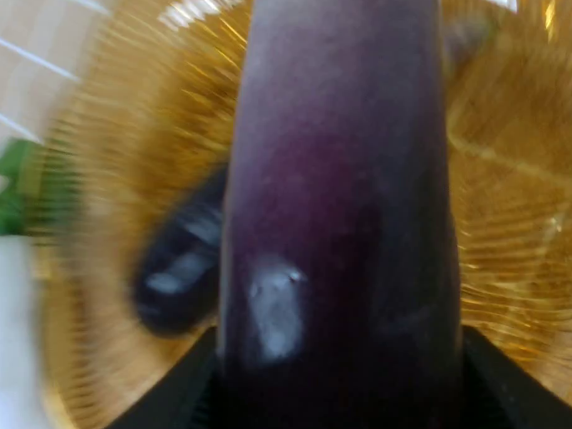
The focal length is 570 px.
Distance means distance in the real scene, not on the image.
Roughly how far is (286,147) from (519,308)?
14.4 cm

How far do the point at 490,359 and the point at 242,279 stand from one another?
0.04 meters

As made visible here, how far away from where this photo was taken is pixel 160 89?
0.27m

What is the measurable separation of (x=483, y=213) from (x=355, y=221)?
143mm

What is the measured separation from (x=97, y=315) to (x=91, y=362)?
0.02 meters

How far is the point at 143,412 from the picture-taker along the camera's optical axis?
0.278 feet

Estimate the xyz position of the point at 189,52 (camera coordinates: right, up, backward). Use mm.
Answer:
(-44, 75, -268)

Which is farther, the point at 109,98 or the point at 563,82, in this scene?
the point at 109,98

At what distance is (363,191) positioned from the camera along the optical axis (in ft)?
0.26

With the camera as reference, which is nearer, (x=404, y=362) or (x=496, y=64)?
(x=404, y=362)

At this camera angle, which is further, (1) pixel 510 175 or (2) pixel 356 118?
(1) pixel 510 175

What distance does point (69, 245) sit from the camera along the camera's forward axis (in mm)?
265

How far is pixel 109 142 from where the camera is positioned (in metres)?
0.27

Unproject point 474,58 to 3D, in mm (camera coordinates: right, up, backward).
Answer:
(72, 59, -214)

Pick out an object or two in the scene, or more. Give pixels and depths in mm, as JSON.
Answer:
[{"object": "dark eggplant", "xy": [177, 268], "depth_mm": 213}, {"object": "amber plate", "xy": [564, 175], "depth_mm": 191}]

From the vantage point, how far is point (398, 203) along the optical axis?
80 mm

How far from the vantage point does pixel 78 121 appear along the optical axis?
0.27 m

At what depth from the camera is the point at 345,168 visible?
81mm
